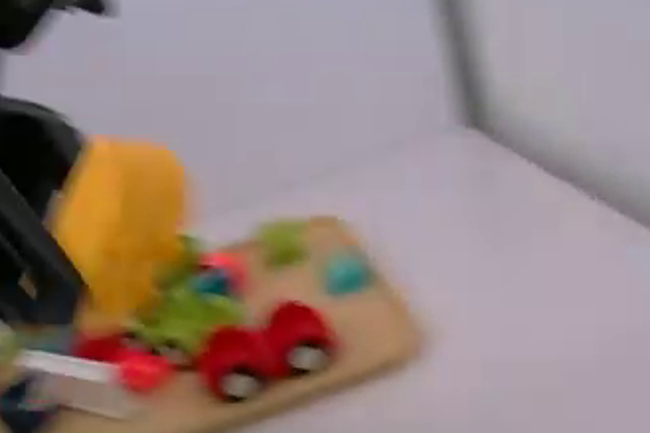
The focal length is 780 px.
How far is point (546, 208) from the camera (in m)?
0.649
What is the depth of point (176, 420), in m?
0.517
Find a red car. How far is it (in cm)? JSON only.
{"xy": [242, 358], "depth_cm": 51.0}
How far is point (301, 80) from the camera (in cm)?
82.1
